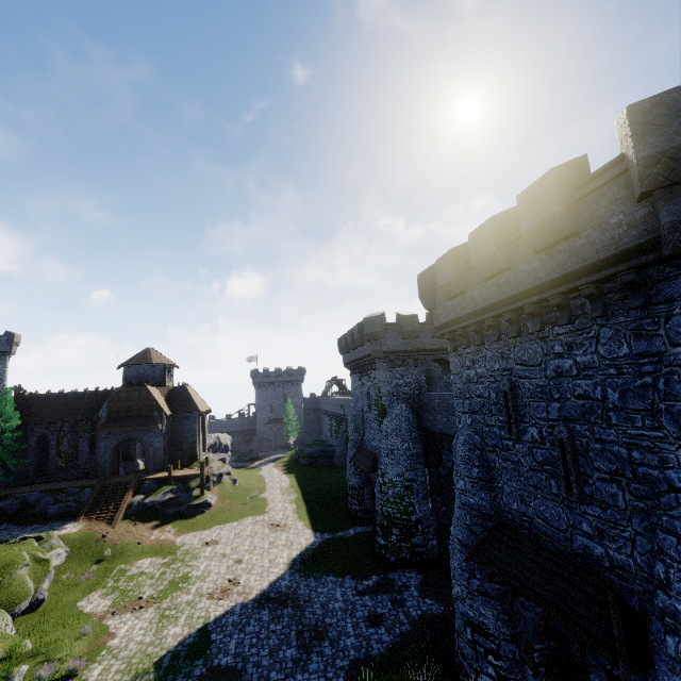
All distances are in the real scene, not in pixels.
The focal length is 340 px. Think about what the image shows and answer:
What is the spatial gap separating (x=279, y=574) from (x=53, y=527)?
64.7 ft

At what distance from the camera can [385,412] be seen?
1007 inches

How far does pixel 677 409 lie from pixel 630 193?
4.73m

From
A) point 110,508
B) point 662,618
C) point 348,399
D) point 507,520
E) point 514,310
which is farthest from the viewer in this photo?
point 348,399

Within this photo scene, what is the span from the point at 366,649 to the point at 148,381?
35185 millimetres

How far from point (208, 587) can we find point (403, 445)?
15.1 metres

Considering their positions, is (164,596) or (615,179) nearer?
(615,179)

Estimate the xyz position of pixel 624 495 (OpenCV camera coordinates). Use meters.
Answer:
(6.91, 3.77, 8.30)

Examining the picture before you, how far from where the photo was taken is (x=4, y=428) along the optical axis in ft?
110

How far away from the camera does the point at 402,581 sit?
67.6 feet

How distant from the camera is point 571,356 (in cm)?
957

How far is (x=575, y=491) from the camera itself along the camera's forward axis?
9.51 metres

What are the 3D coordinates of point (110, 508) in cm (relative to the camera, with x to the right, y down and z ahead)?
(-2006, 1460, 2966)

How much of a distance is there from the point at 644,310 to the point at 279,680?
18487 millimetres

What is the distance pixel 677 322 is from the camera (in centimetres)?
710

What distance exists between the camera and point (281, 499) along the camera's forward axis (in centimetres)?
3700

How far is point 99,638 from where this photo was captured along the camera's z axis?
1664 centimetres

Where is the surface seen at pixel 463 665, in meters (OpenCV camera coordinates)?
(4.82, 12.75, 13.36)

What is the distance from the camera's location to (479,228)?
11.8 metres

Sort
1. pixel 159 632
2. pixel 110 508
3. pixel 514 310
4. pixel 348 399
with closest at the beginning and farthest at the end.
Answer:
pixel 514 310 → pixel 159 632 → pixel 110 508 → pixel 348 399

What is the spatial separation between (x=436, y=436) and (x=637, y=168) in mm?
19449

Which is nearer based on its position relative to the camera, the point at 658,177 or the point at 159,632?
the point at 658,177

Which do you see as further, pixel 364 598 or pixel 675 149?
pixel 364 598
